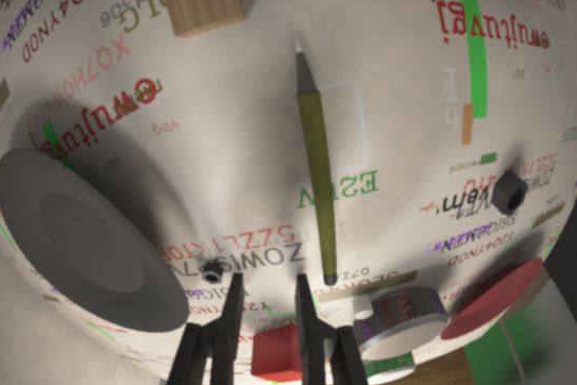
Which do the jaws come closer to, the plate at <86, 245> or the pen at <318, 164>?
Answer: the pen
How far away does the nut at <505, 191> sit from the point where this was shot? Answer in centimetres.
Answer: ~8.7 centimetres
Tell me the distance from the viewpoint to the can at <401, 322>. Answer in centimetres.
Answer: ~12.9 centimetres
